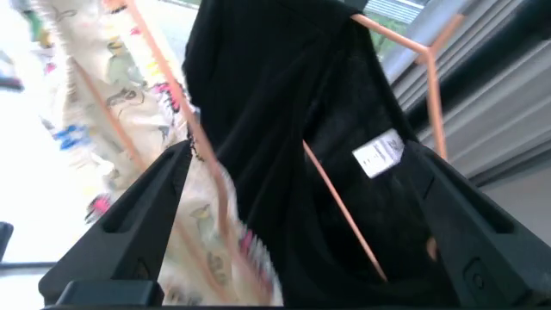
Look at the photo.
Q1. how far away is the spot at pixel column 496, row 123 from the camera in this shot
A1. 116.8 cm.

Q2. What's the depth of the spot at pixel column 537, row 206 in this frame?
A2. 115.3 cm.

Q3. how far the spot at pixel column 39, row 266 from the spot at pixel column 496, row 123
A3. 177.2 cm.

